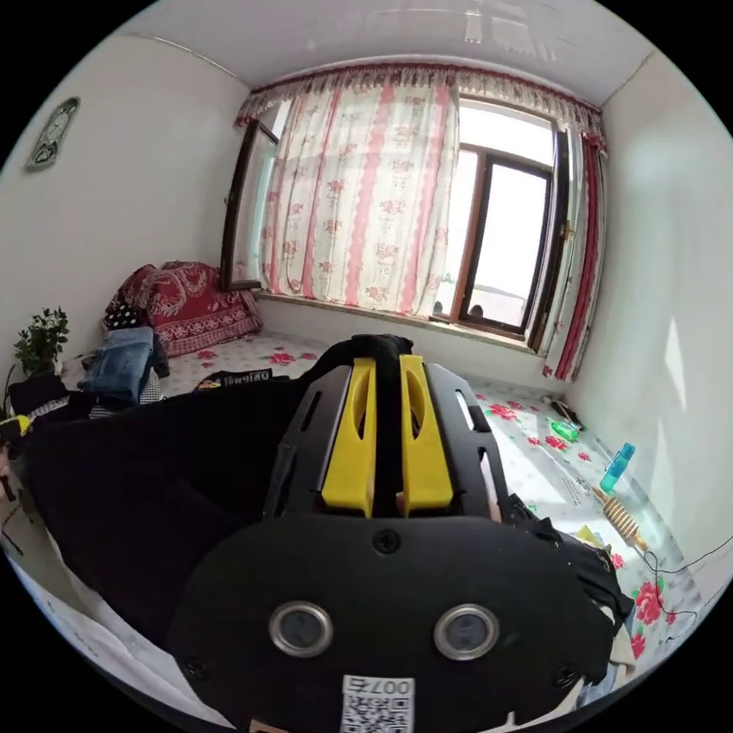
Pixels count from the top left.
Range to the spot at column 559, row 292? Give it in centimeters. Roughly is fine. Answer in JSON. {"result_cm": 116}
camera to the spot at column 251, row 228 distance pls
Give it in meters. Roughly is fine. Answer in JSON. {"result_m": 1.68}
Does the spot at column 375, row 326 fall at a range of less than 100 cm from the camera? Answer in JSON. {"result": false}
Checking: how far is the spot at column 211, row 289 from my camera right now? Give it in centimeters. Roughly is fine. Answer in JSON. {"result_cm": 149}
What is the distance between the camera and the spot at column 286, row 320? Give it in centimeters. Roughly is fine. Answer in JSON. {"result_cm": 190}
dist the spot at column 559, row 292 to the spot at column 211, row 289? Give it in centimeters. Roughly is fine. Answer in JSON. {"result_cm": 247}
